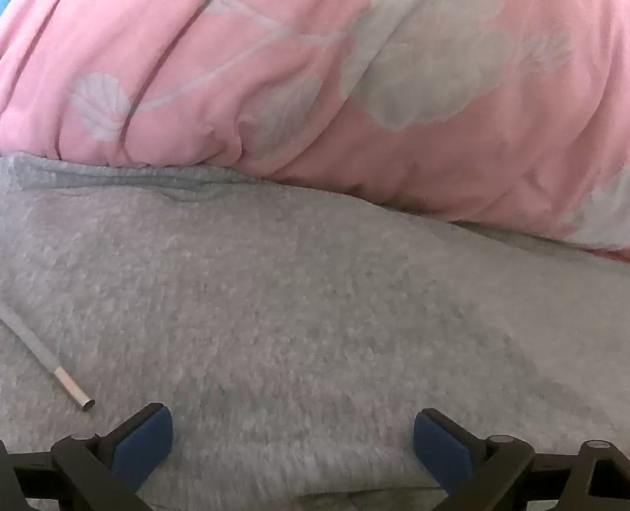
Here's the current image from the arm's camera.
1. Let me check the distance from the surface at (x=485, y=258) to the surface at (x=205, y=131).
A) 183 millimetres
B) 387 millimetres
A
2. Is the surface at (x=205, y=131) more distant from the camera than 340 millimetres?
A) Yes
B) No
B
3. Please verify whether the lens is less than 250 millimetres from the surface at (x=516, y=380).
A) No
B) Yes
B
